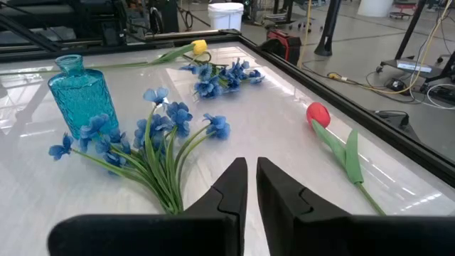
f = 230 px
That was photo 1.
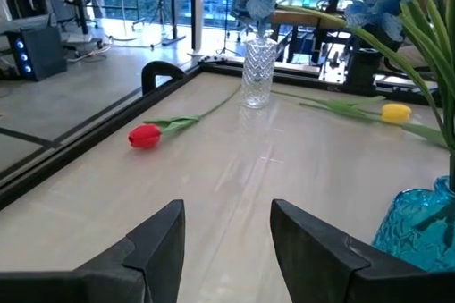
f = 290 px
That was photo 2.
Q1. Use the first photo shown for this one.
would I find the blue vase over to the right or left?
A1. left

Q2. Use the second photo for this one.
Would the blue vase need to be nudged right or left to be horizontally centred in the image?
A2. left

